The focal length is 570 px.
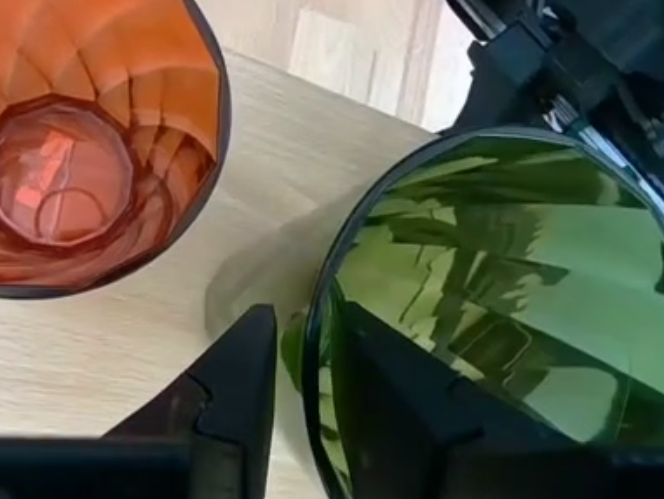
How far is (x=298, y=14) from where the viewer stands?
423 mm

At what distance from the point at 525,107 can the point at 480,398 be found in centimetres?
17.4

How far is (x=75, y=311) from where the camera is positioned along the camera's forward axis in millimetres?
223

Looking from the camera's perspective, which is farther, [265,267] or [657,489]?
[265,267]

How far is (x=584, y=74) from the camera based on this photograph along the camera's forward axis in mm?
206

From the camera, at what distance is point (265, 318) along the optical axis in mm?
96

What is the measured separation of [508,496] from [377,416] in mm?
32

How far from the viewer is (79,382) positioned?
0.221 meters

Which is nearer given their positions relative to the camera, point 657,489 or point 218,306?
point 657,489

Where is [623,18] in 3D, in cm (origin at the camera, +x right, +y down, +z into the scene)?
(8.7, -7.0, 18.0)

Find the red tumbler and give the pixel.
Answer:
[16,95]

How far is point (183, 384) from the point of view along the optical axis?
69mm

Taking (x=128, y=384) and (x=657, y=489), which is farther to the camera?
(x=128, y=384)

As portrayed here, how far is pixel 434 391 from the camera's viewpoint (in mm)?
73

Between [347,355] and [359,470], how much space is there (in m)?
0.017

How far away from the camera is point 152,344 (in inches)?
9.22

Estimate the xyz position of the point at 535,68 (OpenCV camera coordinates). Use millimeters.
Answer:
(73, -66, 215)

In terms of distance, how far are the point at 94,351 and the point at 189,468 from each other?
212 millimetres
